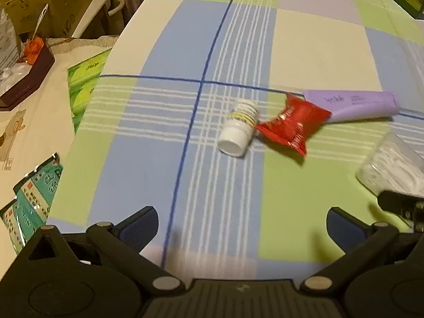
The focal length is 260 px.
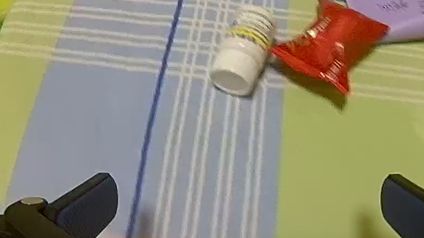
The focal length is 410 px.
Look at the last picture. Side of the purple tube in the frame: right.
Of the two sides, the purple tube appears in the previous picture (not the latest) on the right.
